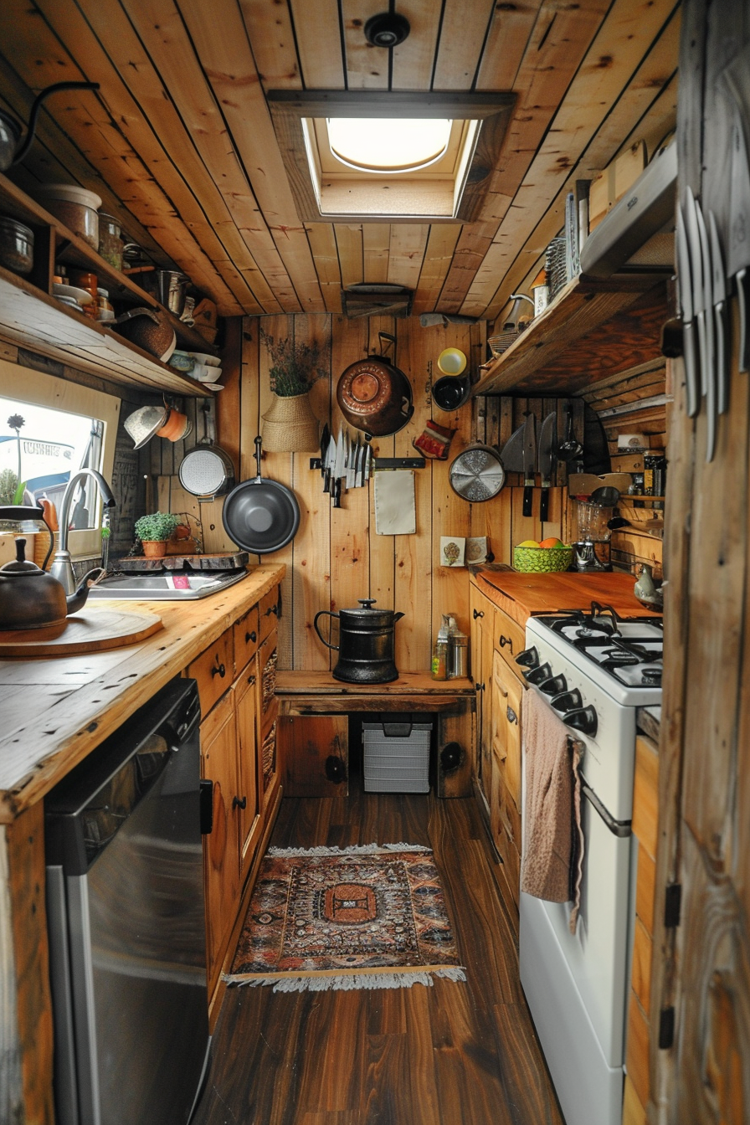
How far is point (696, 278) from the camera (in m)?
0.753
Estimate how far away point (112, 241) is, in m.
2.010
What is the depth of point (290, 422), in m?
3.303
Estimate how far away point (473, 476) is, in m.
3.439
